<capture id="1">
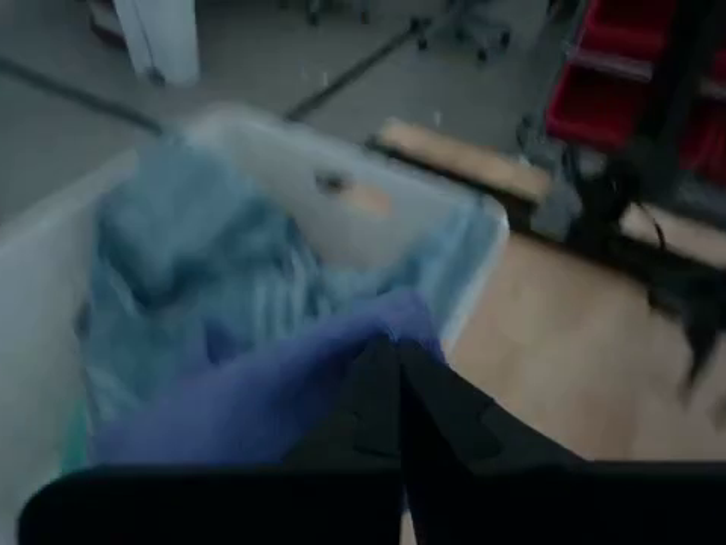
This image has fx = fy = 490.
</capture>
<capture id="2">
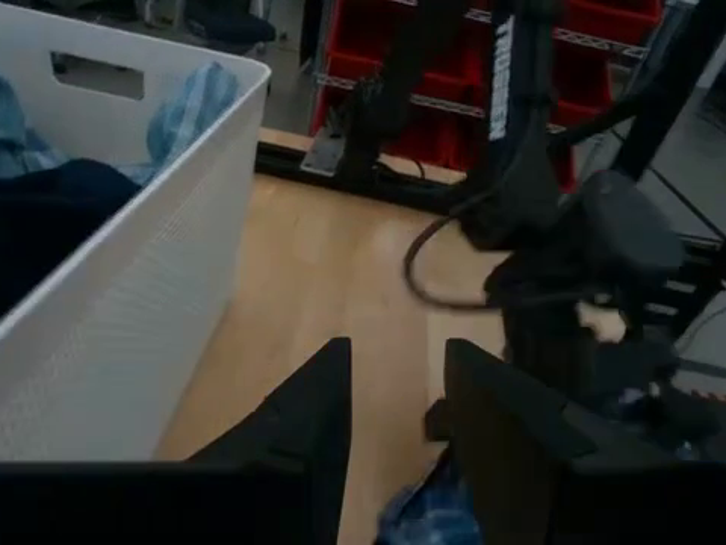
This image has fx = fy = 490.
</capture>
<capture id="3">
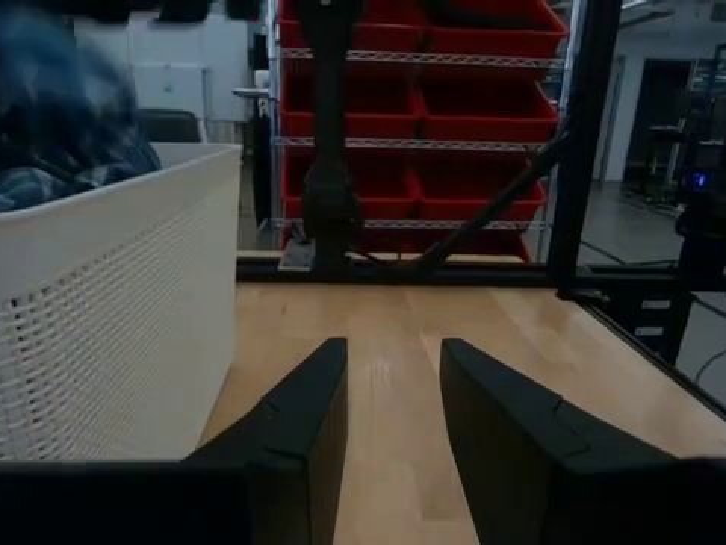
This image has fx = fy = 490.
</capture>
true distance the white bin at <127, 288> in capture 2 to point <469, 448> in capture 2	16.3 cm
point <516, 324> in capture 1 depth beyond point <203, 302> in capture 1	22.5 cm
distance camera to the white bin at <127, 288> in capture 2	20.0 cm
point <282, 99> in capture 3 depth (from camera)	196.9 cm
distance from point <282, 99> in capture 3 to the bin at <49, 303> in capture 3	196.4 cm
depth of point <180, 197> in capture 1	37.9 cm
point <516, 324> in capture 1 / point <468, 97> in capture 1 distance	212.2 cm
